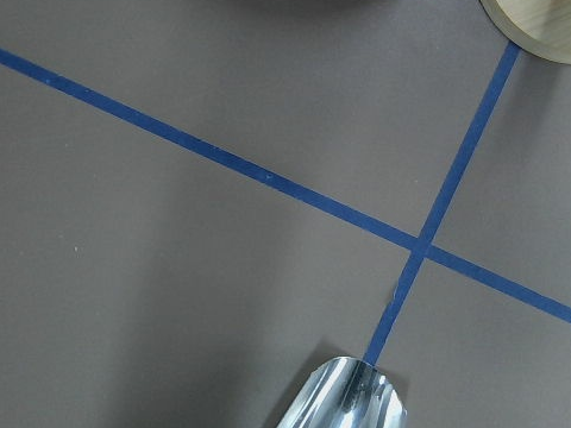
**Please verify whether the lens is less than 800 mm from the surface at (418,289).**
Yes

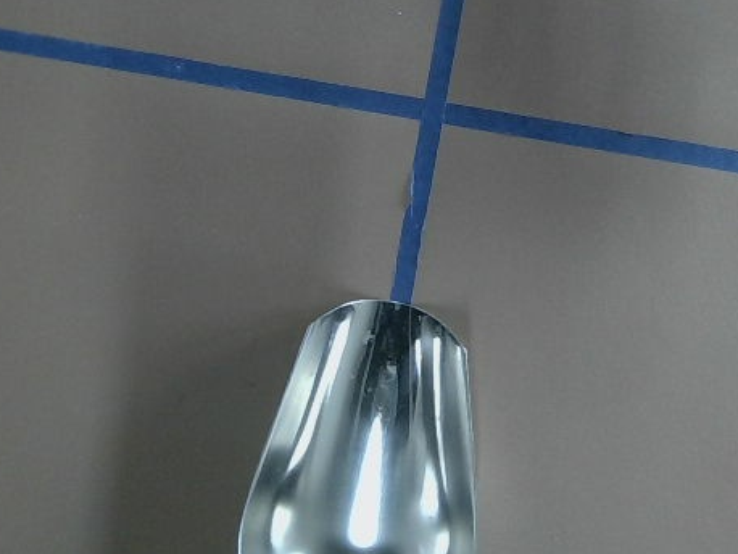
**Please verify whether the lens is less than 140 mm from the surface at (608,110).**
No

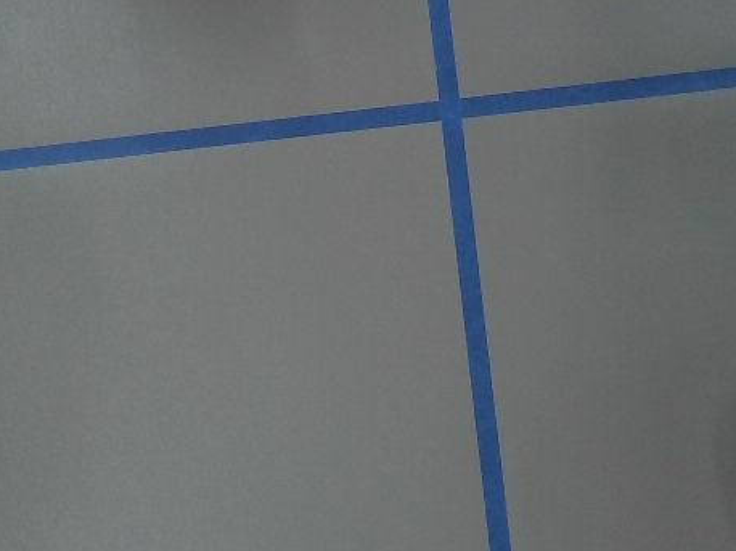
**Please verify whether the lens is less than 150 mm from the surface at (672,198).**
No

